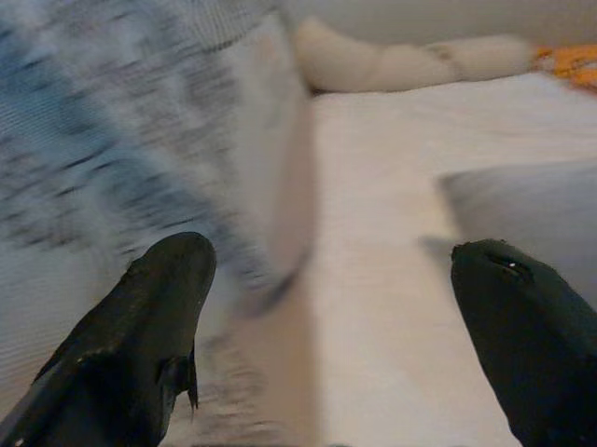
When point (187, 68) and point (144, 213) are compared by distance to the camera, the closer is point (144, 213).
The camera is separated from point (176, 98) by 29.0cm.
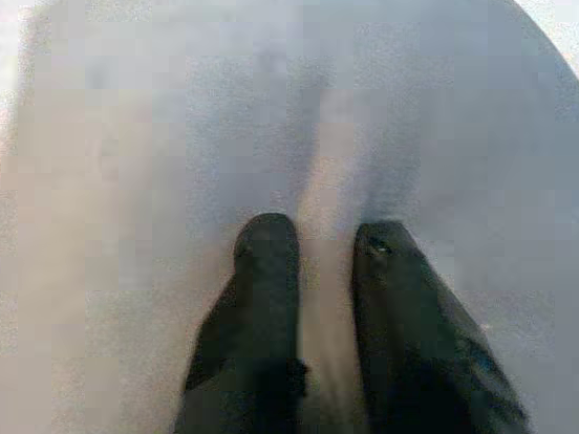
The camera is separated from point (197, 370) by 6.2cm.
